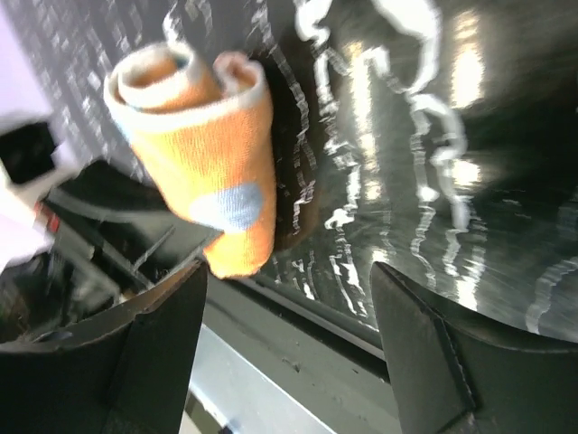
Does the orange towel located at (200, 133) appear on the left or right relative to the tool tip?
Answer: left
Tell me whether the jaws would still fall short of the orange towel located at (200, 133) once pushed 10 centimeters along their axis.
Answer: no
